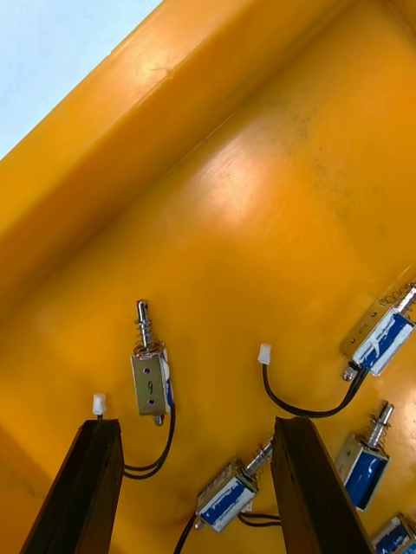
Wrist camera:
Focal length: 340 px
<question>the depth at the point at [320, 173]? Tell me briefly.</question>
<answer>Maybe 6.0 inches.</answer>
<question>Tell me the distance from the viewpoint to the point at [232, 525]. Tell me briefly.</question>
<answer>It's roughly 7.0 inches from the lens.</answer>
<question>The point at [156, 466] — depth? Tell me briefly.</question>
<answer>About 6.8 inches from the camera.</answer>
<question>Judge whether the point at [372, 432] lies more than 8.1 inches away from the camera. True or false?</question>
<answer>false</answer>
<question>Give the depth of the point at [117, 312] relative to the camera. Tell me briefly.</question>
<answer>Its depth is about 6.5 inches.</answer>
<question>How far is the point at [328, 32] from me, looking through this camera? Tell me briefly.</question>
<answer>Looks like 5.7 inches.</answer>
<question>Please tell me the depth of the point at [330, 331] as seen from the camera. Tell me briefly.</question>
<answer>That's 6.3 inches.</answer>
